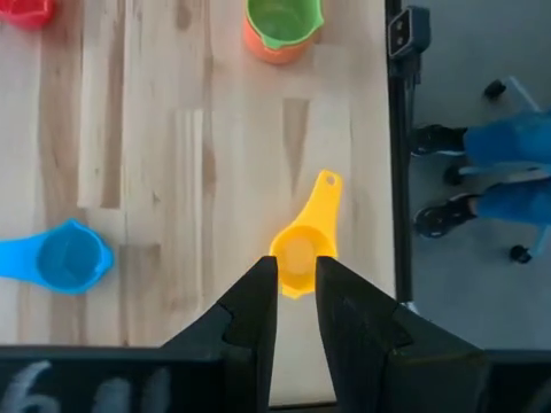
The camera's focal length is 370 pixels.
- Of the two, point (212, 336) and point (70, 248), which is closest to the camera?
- Point (212, 336).
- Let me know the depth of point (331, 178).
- It's roughly 41.6 cm from the lens.
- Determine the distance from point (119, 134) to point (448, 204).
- 120.5 cm
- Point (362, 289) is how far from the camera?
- Close to 8.3 cm.
